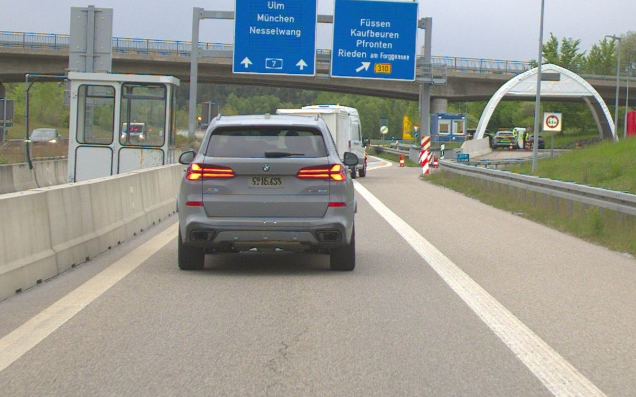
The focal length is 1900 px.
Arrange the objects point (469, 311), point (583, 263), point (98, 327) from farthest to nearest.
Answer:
point (583, 263) > point (469, 311) > point (98, 327)

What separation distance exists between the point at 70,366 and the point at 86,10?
52.4 meters

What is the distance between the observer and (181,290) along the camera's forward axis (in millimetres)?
18505

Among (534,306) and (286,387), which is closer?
(286,387)

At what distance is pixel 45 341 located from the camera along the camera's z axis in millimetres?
13914

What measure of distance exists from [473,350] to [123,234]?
1163cm

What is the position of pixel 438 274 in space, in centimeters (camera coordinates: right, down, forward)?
(131, 82, 2070)

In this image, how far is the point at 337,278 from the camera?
20.2 metres

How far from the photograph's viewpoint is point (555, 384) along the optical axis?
1182 cm

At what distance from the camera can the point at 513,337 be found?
14.6 metres

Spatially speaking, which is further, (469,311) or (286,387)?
(469,311)

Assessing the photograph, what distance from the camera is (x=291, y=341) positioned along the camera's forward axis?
14.1 meters

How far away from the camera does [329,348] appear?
44.9ft

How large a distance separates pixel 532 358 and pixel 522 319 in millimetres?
2760

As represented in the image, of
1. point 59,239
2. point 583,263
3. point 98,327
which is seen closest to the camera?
point 98,327

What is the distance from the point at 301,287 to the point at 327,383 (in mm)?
7207

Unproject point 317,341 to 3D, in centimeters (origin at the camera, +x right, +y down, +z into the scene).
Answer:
(0, 106, 1416)

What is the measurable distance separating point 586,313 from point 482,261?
6421mm

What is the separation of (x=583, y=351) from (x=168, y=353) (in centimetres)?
296

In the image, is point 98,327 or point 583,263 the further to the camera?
point 583,263

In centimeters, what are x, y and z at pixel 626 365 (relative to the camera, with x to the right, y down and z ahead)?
(209, 112, 1286)

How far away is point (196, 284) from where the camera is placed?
63.5 ft

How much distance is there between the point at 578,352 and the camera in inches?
536
